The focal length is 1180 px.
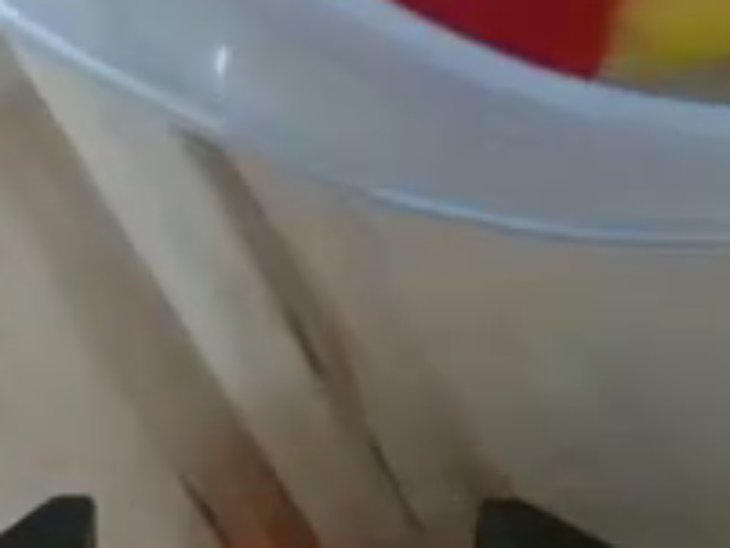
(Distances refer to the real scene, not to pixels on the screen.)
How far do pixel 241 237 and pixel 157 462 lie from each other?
2.4 cm

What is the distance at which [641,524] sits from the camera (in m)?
0.116

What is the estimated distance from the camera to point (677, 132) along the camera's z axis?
0.234 feet

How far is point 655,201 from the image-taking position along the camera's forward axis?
76 millimetres

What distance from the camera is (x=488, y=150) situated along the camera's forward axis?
0.244ft

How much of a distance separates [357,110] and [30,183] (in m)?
0.053

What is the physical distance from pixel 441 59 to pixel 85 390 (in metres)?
0.060

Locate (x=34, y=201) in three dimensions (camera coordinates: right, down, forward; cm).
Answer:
(-3.3, -0.7, 11.6)

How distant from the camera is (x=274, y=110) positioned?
0.075 meters

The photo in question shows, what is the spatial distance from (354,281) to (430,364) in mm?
11

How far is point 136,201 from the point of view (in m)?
0.116

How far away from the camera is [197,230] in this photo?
0.381ft

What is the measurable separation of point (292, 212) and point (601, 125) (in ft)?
0.163

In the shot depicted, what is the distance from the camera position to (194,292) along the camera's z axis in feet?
0.380

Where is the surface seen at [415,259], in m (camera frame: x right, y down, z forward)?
(0.004, -0.001, 0.117)

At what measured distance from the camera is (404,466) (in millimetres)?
116

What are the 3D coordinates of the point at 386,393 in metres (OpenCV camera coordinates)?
(0.002, 0.012, 0.116)
